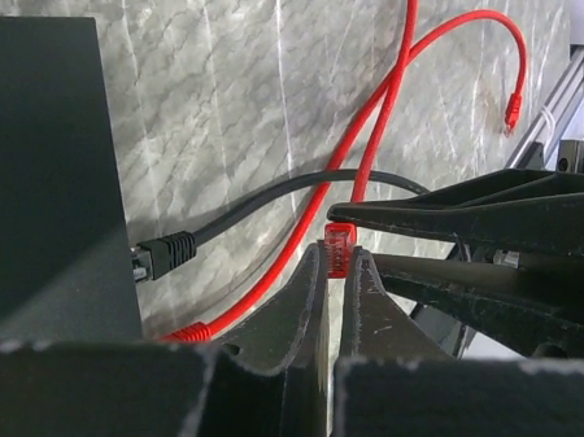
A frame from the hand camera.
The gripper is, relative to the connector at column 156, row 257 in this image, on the right.
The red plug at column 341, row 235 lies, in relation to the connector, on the right side of it in the image.
